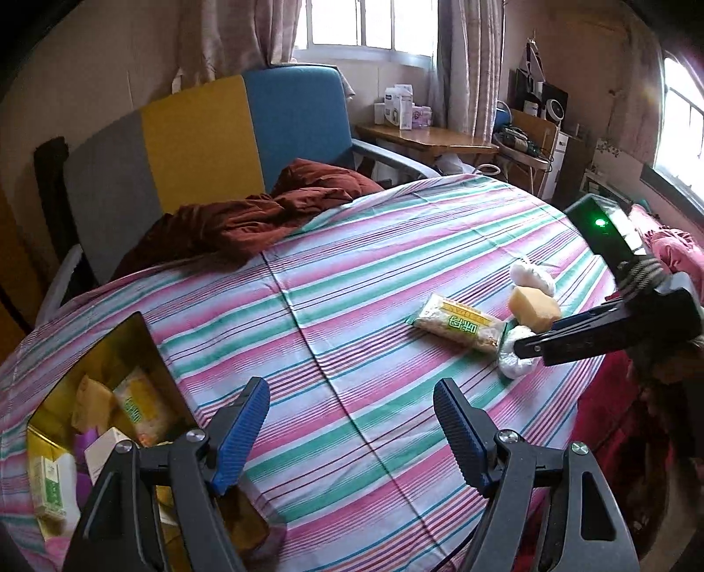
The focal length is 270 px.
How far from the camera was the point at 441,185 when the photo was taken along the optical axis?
0.590m

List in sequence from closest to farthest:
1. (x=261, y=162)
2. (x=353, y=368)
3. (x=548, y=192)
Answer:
(x=353, y=368) < (x=261, y=162) < (x=548, y=192)

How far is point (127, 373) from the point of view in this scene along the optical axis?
0.827ft

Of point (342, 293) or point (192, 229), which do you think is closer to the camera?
point (342, 293)

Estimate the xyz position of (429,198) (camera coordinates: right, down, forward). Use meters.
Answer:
(0.174, -0.243, 0.543)

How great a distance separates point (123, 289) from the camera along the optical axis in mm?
355

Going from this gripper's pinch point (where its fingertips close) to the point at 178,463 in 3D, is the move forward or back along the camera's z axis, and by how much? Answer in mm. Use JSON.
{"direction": "back", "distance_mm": 72}

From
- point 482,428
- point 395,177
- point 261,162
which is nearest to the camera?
point 482,428

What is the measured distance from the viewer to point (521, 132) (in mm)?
1357

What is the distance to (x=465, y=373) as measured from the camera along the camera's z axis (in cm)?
25.3

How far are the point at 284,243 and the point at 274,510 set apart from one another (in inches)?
14.52

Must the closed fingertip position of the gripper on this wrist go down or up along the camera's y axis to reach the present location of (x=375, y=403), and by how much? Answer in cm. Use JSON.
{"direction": "down", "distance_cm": 5.1}

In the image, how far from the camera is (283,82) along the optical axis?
692mm

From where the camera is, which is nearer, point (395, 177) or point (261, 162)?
point (261, 162)

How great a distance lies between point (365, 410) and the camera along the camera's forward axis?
0.752ft

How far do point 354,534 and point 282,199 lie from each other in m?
0.483

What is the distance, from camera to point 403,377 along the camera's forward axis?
25.4cm

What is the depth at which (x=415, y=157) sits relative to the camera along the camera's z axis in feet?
3.057

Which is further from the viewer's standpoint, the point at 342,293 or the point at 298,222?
the point at 298,222

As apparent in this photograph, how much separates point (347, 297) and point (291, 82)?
0.909 m

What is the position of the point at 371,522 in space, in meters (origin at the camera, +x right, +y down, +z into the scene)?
(0.016, 0.164, 0.159)

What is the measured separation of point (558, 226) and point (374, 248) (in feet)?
1.647

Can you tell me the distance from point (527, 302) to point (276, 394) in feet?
0.974

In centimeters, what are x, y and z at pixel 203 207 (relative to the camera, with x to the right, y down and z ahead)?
(-24.2, -16.7, 37.6)

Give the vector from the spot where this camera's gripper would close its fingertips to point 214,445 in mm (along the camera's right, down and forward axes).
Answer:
(-43, 8, -61)

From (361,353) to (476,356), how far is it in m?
0.124

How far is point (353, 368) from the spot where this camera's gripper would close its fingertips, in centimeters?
13.3
